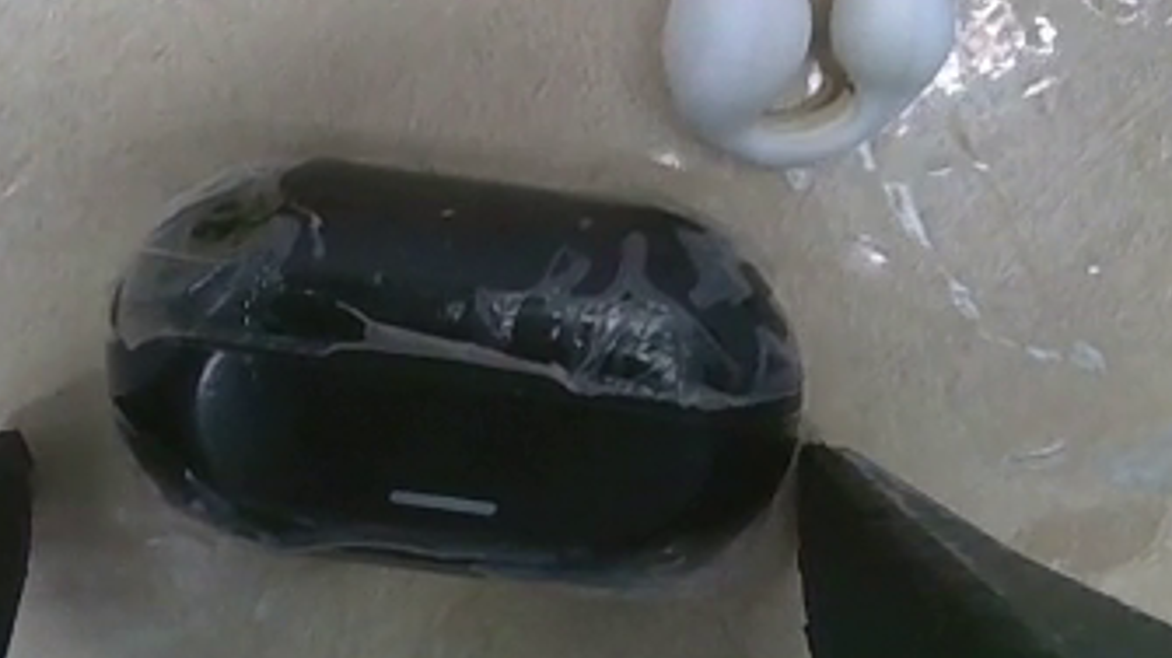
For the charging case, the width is 3.6 cm.
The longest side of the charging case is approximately 6.4 cm.
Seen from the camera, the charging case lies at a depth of 12.2 cm.
